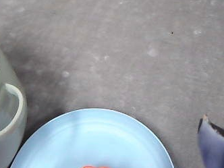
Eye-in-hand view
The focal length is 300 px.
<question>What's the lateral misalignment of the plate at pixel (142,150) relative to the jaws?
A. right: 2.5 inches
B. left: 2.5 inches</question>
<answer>A</answer>
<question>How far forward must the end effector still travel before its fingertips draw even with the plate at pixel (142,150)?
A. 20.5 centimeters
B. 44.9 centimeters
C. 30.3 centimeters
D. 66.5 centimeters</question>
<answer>A</answer>
